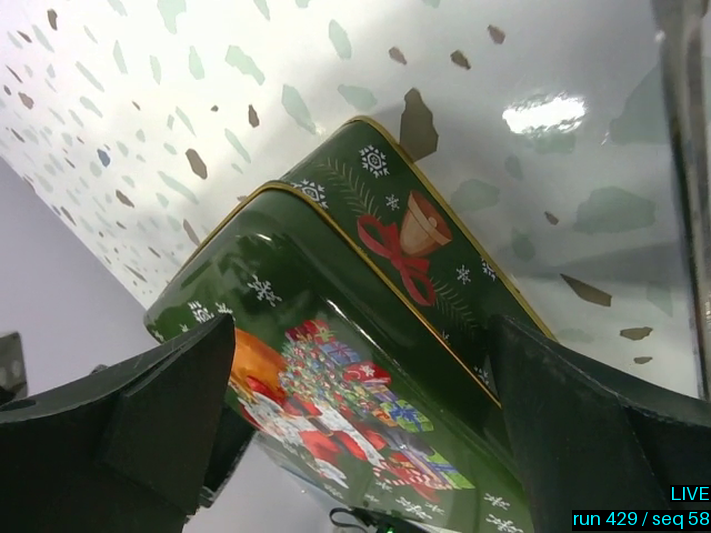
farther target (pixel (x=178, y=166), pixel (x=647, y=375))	pixel (x=178, y=166)
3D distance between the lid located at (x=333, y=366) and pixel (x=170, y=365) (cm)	6
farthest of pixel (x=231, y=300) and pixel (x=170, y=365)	pixel (x=231, y=300)
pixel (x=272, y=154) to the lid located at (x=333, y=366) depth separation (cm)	4
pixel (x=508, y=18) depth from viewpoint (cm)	10
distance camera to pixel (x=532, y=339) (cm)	11
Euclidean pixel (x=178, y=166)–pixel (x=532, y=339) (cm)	21
